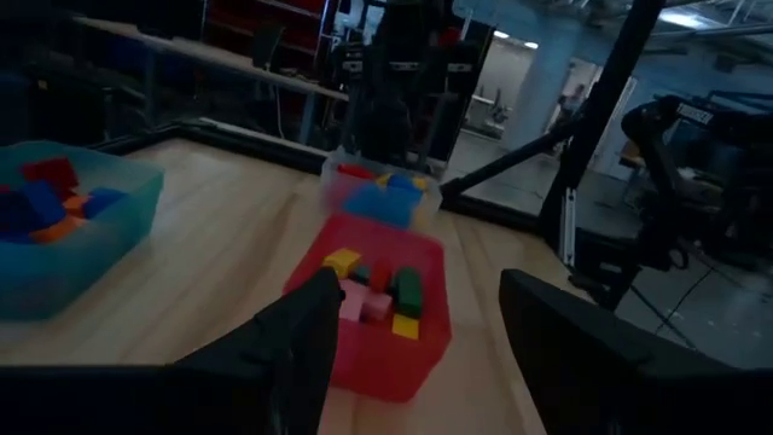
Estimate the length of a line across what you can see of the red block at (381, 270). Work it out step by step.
Real size ~ 3.4 cm
Edge pixels: (378, 292), (384, 258)
Size in pixels = sqrt((384 - 378)**2 + (292 - 258)**2) = 35 px
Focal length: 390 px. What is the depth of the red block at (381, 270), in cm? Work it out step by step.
Distance = focal length * real size / size in pixels = 390 * 3.4 / 35 = 37.9 cm
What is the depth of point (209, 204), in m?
0.506
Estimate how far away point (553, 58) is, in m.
4.078
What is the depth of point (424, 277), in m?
0.425
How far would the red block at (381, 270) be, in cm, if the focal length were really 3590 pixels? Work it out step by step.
Distance = focal length * real size / size in pixels = 3590 * 3.4 / 35 = 348.7 cm
